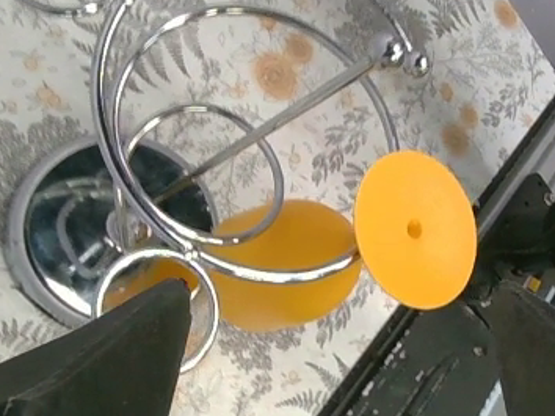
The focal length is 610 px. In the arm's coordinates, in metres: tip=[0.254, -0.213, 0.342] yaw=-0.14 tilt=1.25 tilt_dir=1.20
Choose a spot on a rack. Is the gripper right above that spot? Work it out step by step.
Rack: at (58, 222)
Spot straight below the gripper: (66, 359)
Offset right in the picture ≈ -0.020 m
Offset up in the picture ≈ 0.088 m
Picture right, in the arm's axes = (cos(yaw), sin(yaw)) = (cos(-0.14), sin(-0.14)) = (0.990, -0.140)
Picture up, in the arm's axes = (-sin(yaw), cos(yaw)) = (0.140, 0.990)
Move = offset right * picture right + offset up * picture up = -0.020 * (0.990, -0.140) + 0.088 * (0.140, 0.990) = (-0.007, 0.090) m
Target = tip + move = (0.254, -0.213) + (-0.007, 0.090) = (0.247, -0.123) m
Distance to move = sqrt((-0.007)^2 + 0.090^2) = 0.090 m
Lined up (within 0.02 m)? 0.090 >= 0.02, so no
